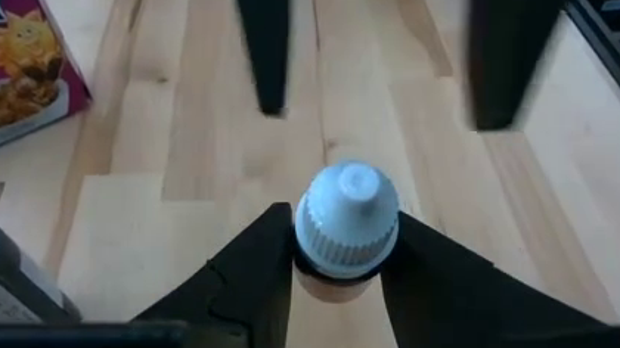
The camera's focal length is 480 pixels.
How far is the small bottle at (349, 211) to the spot at pixel (213, 149)?
~20 cm.
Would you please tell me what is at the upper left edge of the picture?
It is part of a colourful food package, with a cartoon character and a picture of food on it.
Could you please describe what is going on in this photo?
A gripper with dark fingers is holding a small capped container above a light wooden surface. Part of a printed food package shows at the upper left, and a dark object with a pale label is partly visible at the lower left. Two more blurry dark prongs extend down from the top of the view.
Range to the spot at pixel (524, 129)?
~28 cm.
is the small bottle at (349, 211) behind the spot at pixel (213, 149) depth-wise
Return a boolean.
False
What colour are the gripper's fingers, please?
The gripper's fingers are black.
Find the real distance, not the image one, between the spot at pixel (524, 129) and the spot at pixel (22, 71).
~28 cm.
